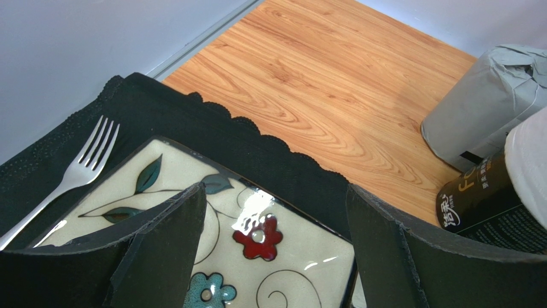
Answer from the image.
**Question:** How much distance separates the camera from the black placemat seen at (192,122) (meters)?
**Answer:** 0.282 meters

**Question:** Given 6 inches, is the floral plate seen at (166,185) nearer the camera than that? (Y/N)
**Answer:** N

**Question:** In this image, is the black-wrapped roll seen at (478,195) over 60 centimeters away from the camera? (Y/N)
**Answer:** N

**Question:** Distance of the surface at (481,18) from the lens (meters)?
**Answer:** 0.473 meters

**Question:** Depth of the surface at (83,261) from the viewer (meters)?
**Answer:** 0.053 meters

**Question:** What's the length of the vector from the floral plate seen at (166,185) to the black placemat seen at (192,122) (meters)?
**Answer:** 0.076 meters

